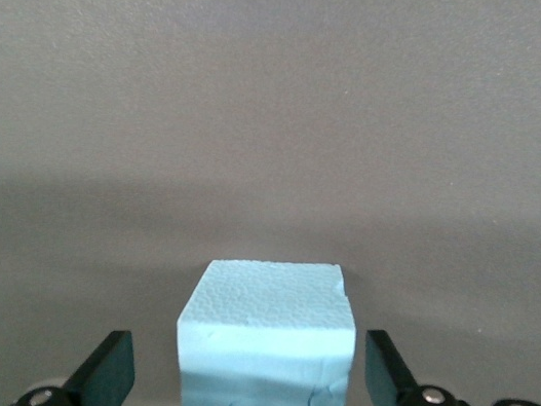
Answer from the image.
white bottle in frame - no
nearer of the surface at (327, 297) and the surface at (440, 253) - the surface at (327, 297)
the blue block at pixel (267, 352) camera distance - 12.6 cm
